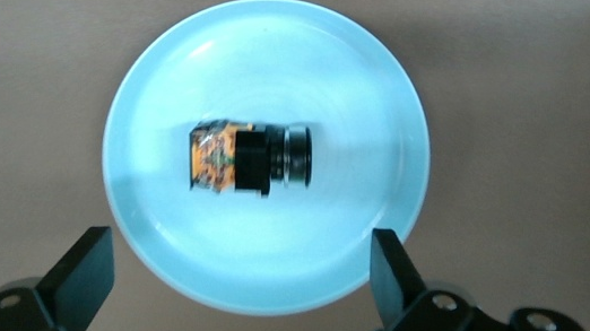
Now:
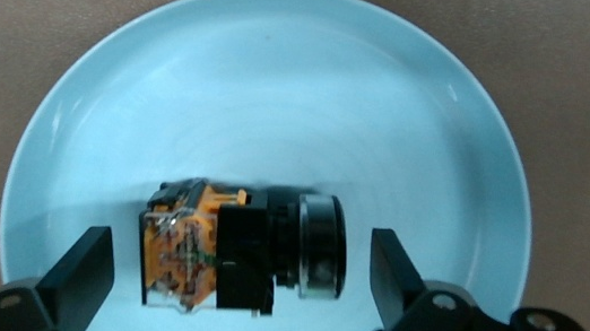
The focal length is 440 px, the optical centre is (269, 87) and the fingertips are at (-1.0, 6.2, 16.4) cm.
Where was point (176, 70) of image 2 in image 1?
[209, 51]
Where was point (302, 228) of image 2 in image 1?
[285, 145]
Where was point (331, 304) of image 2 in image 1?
[304, 192]
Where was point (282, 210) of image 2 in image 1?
[274, 135]
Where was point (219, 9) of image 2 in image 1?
[236, 12]
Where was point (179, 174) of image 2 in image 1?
[210, 115]
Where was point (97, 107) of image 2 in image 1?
[160, 75]
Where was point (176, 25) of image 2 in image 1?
[208, 23]
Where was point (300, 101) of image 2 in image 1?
[286, 69]
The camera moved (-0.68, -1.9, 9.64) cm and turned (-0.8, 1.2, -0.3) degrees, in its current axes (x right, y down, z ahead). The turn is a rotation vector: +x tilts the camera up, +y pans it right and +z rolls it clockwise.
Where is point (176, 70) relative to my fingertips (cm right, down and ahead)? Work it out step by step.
In image 1: (209, 51)
Lens distortion: small
Corrected for the turn = (209, 51) rotated by (0.8, -1.2, 0.3) degrees = (200, 44)
Parallax in y = 44 - 70 = -26 px
Pixels from centre = 44 - 87 = -43 px
Depth = (focal length * move down - pixels from centre * move ahead) / parallax = (440 * (-1.9) - (-43) * 9.64) / (-26) = (-836 - (-414.52)) / (-26) = -421.48 / (-26) = 16.2 cm
Right of the camera = (x - centre x) * depth / focal length = (176 - 269) * 16.2 / 440 = -3.4 cm
Down from the camera = (y - centre y) * depth / focal length = (70 - 87) * 16.2 / 440 = -0.6 cm
From the fingertips = (right, down, depth) - fingertips = (-3.4, -0.6, 16.2) - (-1.0, 6.2, 16.4) = (-2.4, -6.8, -0.2) cm
Between the fingers? no
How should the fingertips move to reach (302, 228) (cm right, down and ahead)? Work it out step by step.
In image 1: (285, 145)
Lens distortion: small
Corrected for the turn = (285, 145) rotated by (0.8, -1.2, 0.3) degrees = (275, 139)
Parallax in y = 139 - 228 = -89 px
Pixels from centre = 139 - 87 = 52 px
Depth = (focal length * move down - pixels from centre * move ahead) / parallax = (440 * (-1.9) - 52 * 9.64) / (-89) = (-836 - 501.28) / (-89) = -1337.28 / (-89) = 15.0 cm
Right of the camera = (x - centre x) * depth / focal length = (302 - 269) * 15.0 / 440 = 1.1 cm
Down from the camera = (y - centre y) * depth / focal length = (228 - 87) * 15.0 / 440 = 4.8 cm
From the fingertips = (right, down, depth) - fingertips = (1.1, 4.8, 15.0) - (-1.0, 6.2, 16.4) = (2.1, -1.4, -1.4) cm
Between the fingers? maybe
